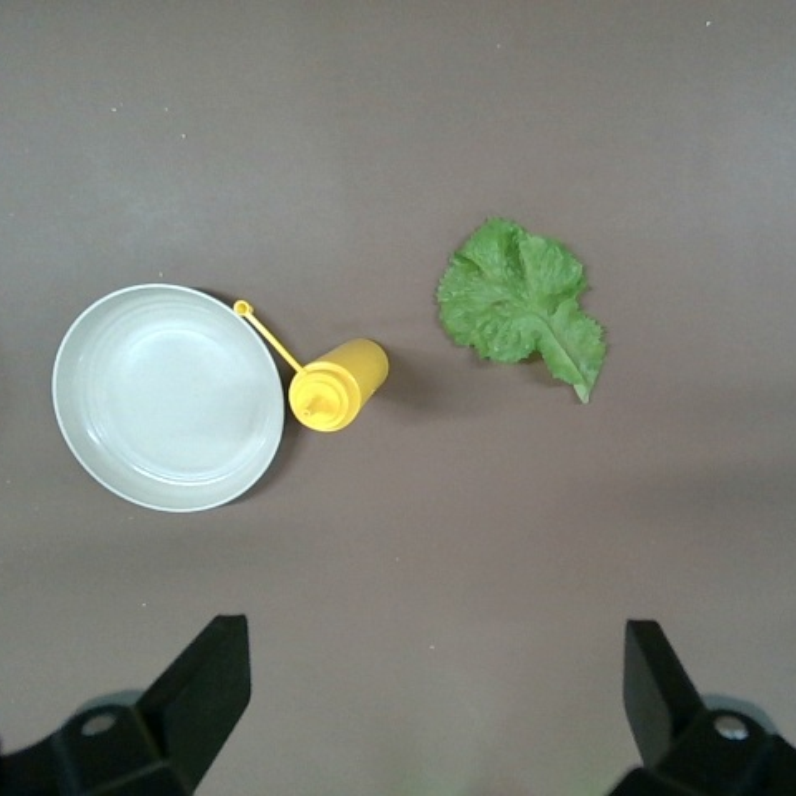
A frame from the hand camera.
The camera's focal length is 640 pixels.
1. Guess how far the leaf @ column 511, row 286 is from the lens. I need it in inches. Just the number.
21.0
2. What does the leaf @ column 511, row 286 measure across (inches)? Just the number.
5.6
